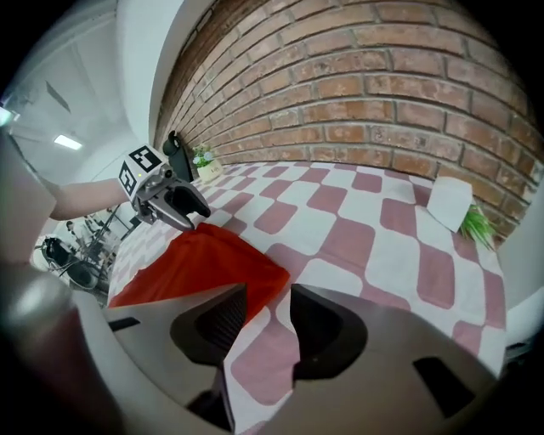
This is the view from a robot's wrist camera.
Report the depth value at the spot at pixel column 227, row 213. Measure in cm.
31.3 cm
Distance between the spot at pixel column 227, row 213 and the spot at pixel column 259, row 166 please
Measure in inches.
11.5 in
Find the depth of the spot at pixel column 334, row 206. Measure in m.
0.221 m
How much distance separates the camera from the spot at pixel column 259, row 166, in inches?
19.9 in
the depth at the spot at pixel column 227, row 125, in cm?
49.7 cm
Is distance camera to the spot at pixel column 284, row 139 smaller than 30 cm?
no
